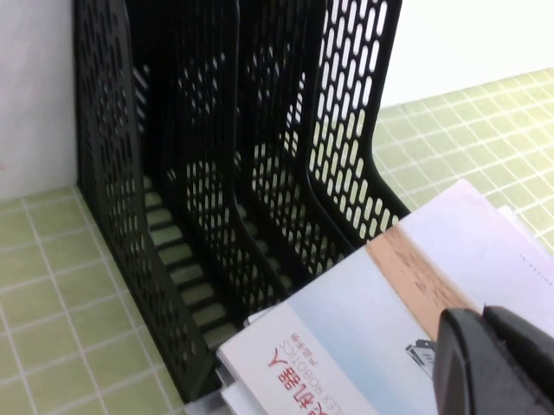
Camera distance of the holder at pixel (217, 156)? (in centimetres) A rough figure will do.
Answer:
Depth: 50 cm.
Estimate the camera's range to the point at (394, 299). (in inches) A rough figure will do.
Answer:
Its depth is about 16 in.
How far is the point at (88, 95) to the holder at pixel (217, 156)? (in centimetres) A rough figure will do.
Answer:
12 cm or so.
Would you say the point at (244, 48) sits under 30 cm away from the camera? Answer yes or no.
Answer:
No
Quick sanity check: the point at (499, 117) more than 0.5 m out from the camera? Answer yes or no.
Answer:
Yes
